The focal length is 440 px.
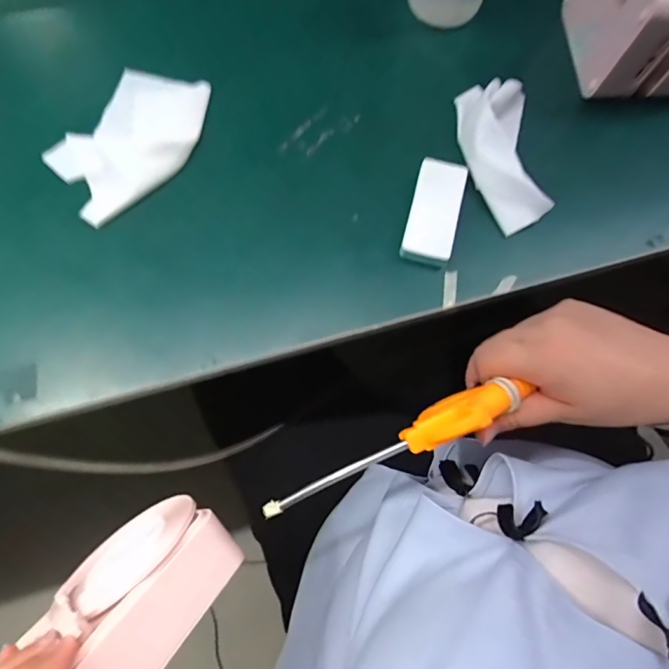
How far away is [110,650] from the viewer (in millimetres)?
236

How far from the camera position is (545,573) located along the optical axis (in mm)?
237

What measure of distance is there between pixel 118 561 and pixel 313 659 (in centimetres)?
17.6

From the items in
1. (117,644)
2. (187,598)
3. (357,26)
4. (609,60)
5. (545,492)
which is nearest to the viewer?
(117,644)

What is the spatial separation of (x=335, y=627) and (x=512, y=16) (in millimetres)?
604

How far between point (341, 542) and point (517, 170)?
373 millimetres

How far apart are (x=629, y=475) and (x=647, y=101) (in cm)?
35.4

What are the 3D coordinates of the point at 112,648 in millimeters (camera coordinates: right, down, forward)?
(-120, 169, 237)

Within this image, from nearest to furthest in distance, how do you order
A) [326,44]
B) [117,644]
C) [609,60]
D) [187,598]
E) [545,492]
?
[117,644] < [187,598] < [545,492] < [609,60] < [326,44]

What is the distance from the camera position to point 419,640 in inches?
9.38

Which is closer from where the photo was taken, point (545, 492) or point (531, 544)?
point (531, 544)

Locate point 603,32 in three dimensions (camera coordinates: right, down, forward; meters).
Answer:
(0.213, -0.239, 0.349)

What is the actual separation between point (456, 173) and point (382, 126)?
222 mm

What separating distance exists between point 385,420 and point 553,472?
232 mm

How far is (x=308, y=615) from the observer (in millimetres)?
391

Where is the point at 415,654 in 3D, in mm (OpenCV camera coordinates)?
(43, 169, 233)

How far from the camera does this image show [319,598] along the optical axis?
394mm

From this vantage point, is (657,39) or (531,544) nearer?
(531,544)

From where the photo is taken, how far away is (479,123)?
36.9 centimetres

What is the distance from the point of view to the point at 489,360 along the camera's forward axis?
0.283 meters

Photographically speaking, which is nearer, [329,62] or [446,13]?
[446,13]

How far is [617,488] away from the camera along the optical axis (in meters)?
0.274

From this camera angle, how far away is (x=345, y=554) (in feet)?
1.337
